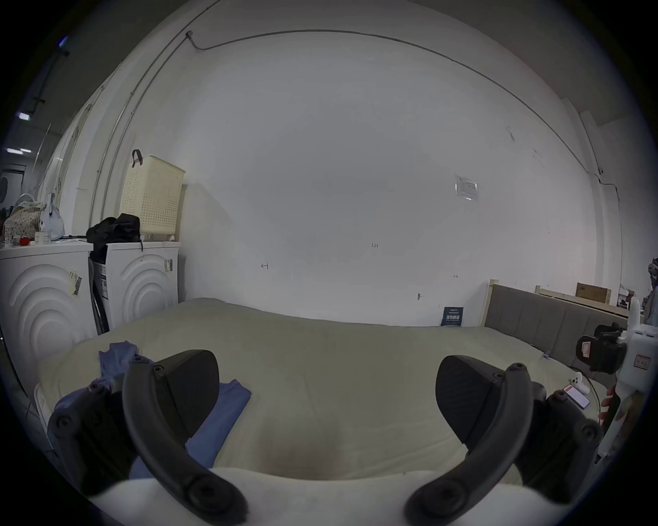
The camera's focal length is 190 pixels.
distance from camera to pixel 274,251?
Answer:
approx. 112.4 centimetres
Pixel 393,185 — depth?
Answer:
approx. 110.2 centimetres
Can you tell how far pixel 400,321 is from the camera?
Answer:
approx. 115.6 centimetres
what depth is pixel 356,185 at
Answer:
approx. 110.1 centimetres
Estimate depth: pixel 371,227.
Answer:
approx. 111.9 centimetres
